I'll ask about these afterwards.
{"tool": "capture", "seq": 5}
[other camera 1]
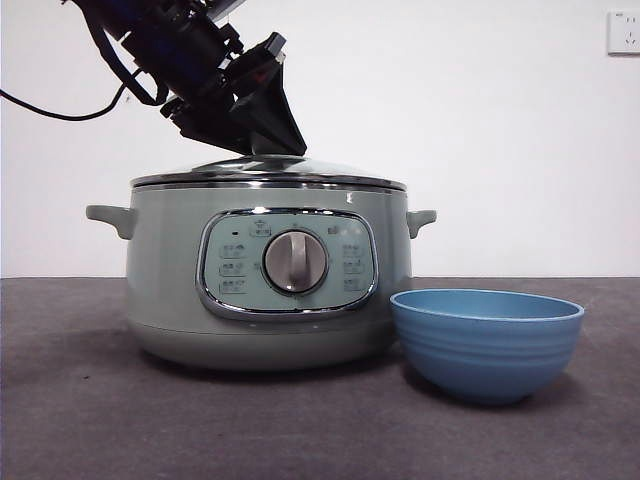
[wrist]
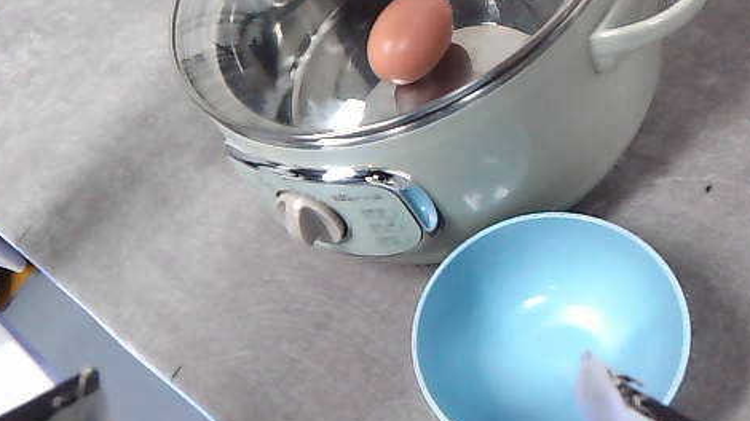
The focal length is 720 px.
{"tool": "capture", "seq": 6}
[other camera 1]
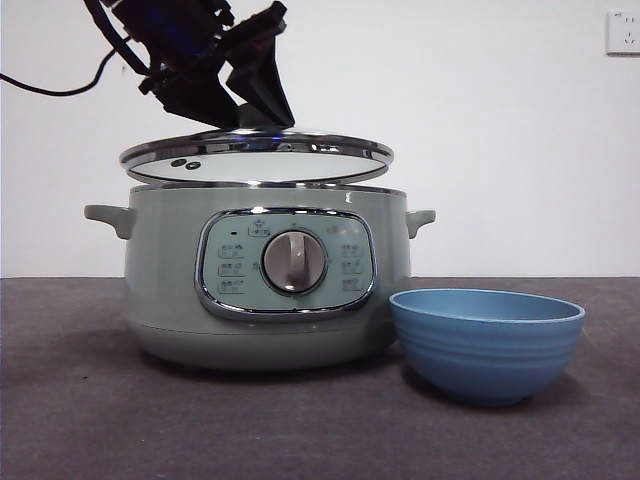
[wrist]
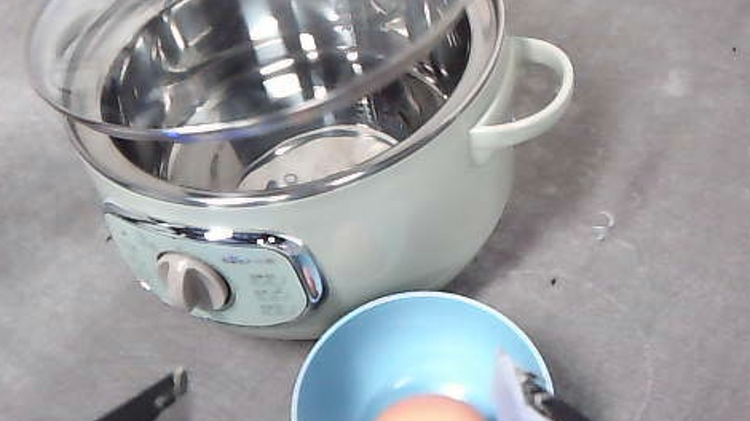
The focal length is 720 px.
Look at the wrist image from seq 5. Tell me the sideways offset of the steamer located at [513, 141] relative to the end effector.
That's 0.07 meters to the right.

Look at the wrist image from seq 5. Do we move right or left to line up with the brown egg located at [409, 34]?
Right.

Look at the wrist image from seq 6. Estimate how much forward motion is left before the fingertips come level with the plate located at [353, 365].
Roughly 0.21 meters ahead of the tips.

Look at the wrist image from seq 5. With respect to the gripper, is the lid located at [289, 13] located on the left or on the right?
Left, that's it.

